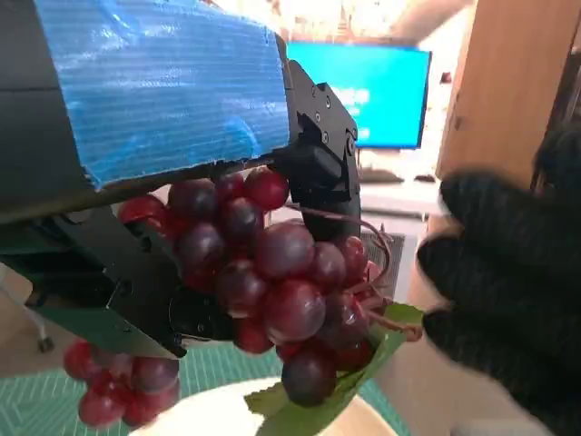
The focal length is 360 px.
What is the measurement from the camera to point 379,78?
3.820 ft

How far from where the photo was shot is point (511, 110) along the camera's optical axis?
2.688 meters

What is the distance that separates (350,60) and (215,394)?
3.696ft

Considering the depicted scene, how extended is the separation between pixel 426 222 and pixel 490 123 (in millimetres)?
2131

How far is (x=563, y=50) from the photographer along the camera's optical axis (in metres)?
2.402

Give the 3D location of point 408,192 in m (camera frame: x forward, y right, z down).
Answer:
(1.248, 0.420, -0.099)

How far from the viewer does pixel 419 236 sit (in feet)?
3.973

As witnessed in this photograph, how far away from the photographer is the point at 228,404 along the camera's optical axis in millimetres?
328

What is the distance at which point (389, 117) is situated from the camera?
1.196m

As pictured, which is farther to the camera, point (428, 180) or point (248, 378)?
point (428, 180)

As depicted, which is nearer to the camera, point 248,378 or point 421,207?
point 248,378

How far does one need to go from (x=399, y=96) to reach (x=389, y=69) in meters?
0.092

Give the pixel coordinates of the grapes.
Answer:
(273,282)

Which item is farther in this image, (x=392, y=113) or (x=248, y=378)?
(x=392, y=113)

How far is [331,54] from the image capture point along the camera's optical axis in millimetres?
1180

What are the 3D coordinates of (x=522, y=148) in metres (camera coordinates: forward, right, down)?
(2.697, 1.783, -0.549)

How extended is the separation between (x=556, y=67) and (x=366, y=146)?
212.7cm

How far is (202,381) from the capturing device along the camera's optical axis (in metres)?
0.410
